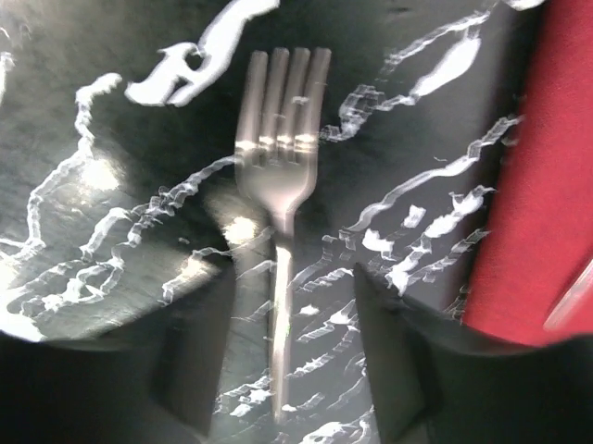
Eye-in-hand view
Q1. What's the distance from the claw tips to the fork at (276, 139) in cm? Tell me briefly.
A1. The fork at (276, 139) is 5.5 centimetres away.

